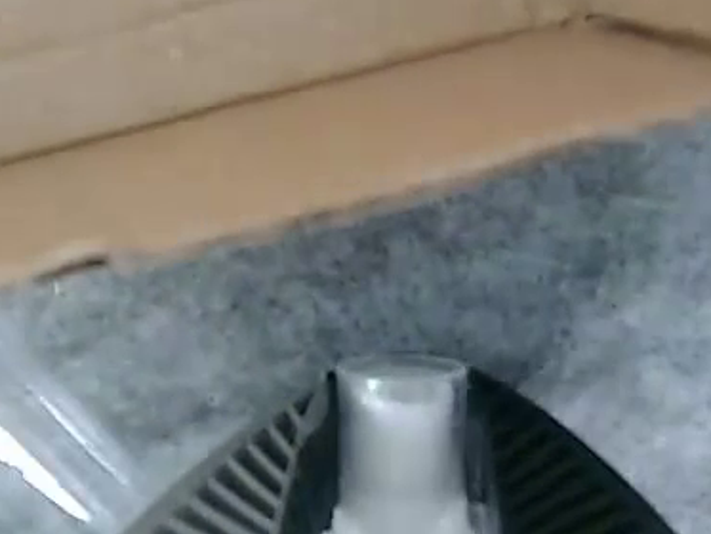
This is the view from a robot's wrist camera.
Estimate depth: the spot at (311, 296). Roughly is fine.
=> Around 0.12 m.
whether the spot at (568, 512) is farther from the viewer than the spot at (399, 304)
=> Nope.
How far apart, point to point, are the spot at (115, 56) and the spot at (568, 512)? Roughly is fine.
=> Around 0.08 m.
depth of the spot at (159, 42)
Roughly is fine.
=> Around 0.11 m.
